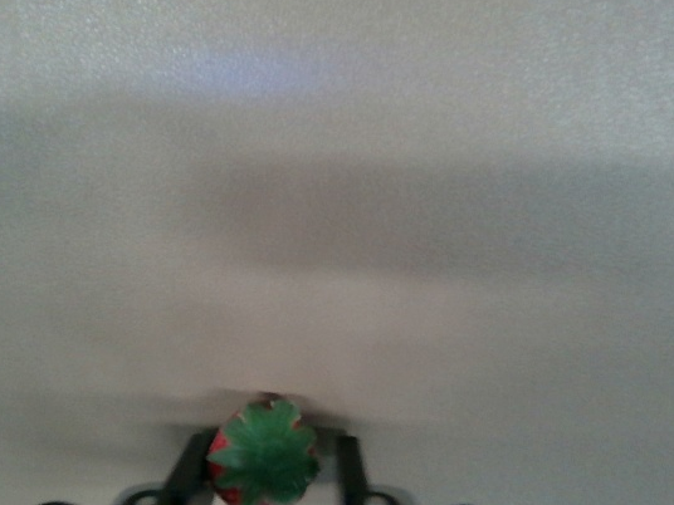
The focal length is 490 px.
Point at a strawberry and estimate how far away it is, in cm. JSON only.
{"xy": [263, 457], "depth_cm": 13.2}
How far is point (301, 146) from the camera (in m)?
0.12
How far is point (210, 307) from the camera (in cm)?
13.9
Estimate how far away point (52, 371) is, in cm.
14.6
